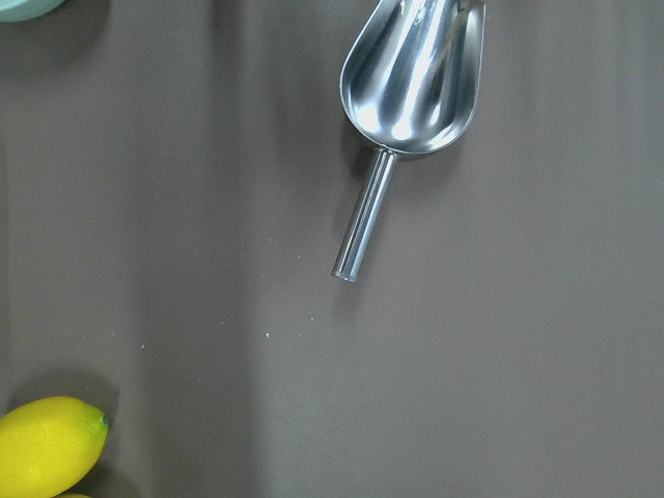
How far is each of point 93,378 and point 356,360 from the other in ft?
0.676

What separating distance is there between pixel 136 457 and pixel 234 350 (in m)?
0.115

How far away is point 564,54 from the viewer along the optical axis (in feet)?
1.232

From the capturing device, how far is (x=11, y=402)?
0.374 metres

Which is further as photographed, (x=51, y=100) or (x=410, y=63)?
(x=51, y=100)

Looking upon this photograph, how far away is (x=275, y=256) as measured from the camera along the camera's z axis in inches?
14.78

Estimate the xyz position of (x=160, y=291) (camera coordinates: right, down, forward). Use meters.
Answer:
(-0.135, 0.034, 0.374)

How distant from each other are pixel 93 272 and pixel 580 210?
15.14 inches

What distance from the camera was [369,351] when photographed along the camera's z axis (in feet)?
1.243

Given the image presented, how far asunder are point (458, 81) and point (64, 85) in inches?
11.73

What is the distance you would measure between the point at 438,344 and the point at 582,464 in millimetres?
152

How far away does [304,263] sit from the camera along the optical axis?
0.376 m

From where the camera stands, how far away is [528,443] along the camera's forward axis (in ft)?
1.256

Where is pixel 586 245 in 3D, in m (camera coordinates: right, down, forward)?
(0.201, -0.002, 0.380)

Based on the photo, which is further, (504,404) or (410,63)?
(504,404)

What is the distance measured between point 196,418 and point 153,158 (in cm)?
20.7

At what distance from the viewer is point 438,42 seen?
0.350 meters

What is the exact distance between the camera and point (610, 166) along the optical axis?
378 mm

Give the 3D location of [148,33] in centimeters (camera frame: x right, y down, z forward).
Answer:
(-14.2, -16.5, 37.0)

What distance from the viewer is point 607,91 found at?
377mm
